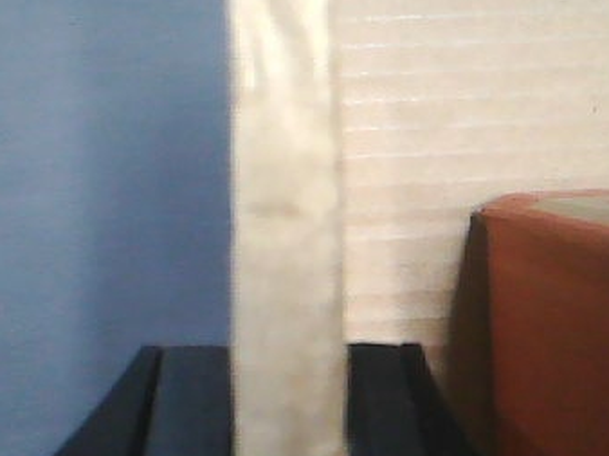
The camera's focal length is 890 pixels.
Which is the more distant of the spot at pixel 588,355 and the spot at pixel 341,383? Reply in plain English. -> Of the two, the spot at pixel 588,355 and the spot at pixel 341,383, the farther is the spot at pixel 588,355.
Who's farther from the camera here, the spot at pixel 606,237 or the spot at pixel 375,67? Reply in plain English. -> When the spot at pixel 606,237 and the spot at pixel 375,67 are compared by camera distance, the farther is the spot at pixel 375,67.
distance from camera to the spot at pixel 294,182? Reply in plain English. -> From the viewpoint of this photo, the spot at pixel 294,182 is 7.9 centimeters away.
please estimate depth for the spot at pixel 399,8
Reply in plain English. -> The spot at pixel 399,8 appears at a camera distance of 25.3 centimeters.
